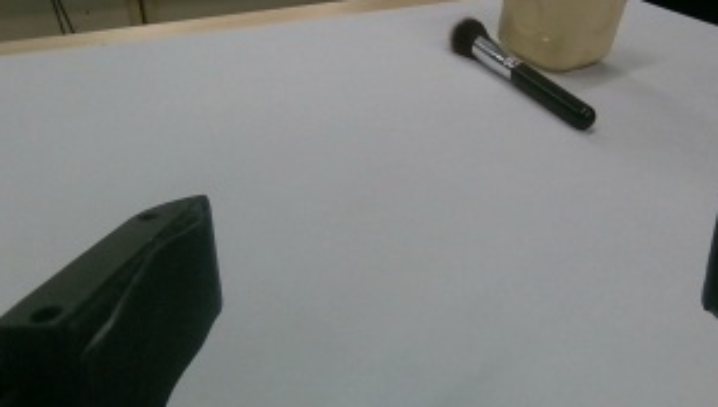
distance from camera to the spot at (251, 398)? Reply in plain English.
Answer:
The camera is separated from the spot at (251, 398) by 18.3 centimetres.
distance from camera to the spot at (608, 227)? Reply in plain English.
Answer:
The camera is separated from the spot at (608, 227) by 26.0 centimetres.
distance from camera to the spot at (92, 121)? Reply in plain English.
Answer:
The camera is separated from the spot at (92, 121) by 32.1 centimetres.
